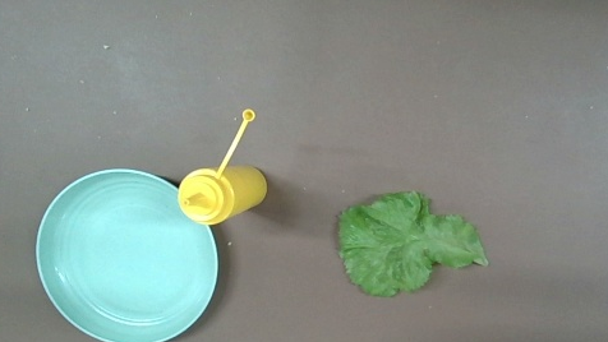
How wide does the green lettuce leaf at (391, 237) measure?

14.3 centimeters

How far does the green lettuce leaf at (391, 237) lie from the point of view of this shot?

55.1 centimeters

Where along the depth axis is the mint-green plate at (128, 267), counting from the camera?

55.9 centimeters

